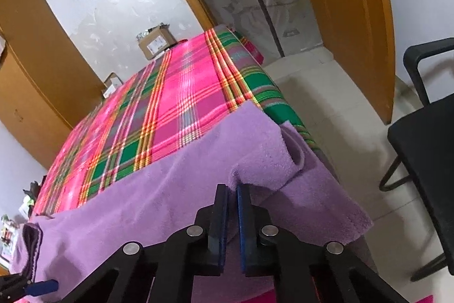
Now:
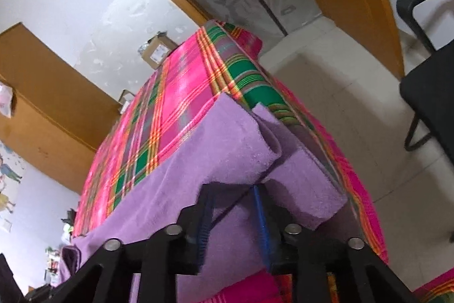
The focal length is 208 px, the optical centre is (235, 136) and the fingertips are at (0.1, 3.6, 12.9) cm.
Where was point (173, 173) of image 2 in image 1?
[178, 173]
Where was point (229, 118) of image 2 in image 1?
[253, 127]
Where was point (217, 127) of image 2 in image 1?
[237, 134]
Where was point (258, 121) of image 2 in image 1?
[287, 136]
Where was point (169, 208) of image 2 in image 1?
[170, 211]
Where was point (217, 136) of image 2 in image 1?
[235, 142]
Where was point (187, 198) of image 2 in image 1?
[192, 201]
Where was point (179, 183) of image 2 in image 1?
[184, 185]
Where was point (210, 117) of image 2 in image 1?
[230, 123]
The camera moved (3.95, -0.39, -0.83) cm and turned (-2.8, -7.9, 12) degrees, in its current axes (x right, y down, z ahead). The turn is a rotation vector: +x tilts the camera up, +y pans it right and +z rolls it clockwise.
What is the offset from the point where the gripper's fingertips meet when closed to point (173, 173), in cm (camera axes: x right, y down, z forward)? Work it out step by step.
Match in image 1: (178, 173)
Lens distortion: small
Corrected for the turn = (178, 173) rotated by (2.8, 7.9, -12) degrees = (216, 170)
Disparity in x = 216 - 173 = 43 px
Pixels from centre = 216 - 235 = -19 px
Depth = (focal length × move right - pixels from centre × move ahead) / disparity = (208 × 3.95 - (-19) × (-0.83)) / 43 = (821.6 - 15.77) / 43 = 805.83 / 43 = 18.7 cm
Right of the camera ≈ -5.8 cm
Down from the camera ≈ 3.5 cm
Offset = (right, down, depth) - fingertips = (-5.8, 3.5, 18.7) - (0.1, 3.6, 12.9) = (-5.9, -0.1, 5.8) cm
Between the fingers? no
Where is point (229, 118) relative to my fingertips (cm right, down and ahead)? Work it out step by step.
Match in image 1: (253, 127)
Lens distortion: small
Corrected for the turn = (253, 127) rotated by (2.8, 7.9, -12) degrees = (279, 110)
Disparity in x = 279 - 229 = 50 px
Pixels from centre = 279 - 235 = 44 px
Depth = (focal length × move right - pixels from centre × move ahead) / disparity = (208 × 3.95 - 44 × (-0.83)) / 50 = (821.6 - (-36.52)) / 50 = 858.12 / 50 = 17.2 cm
Right of the camera = (x - centre x) × depth / focal length = (229 - 235) × 17.2 / 208 = -0.5 cm
Down from the camera = (y - centre y) × depth / focal length = (118 - 136) × 17.2 / 208 = -1.5 cm
Offset = (right, down, depth) - fingertips = (-0.5, -1.5, 17.2) - (0.1, 3.6, 12.9) = (-0.6, -5.1, 4.3) cm
Between the fingers? no
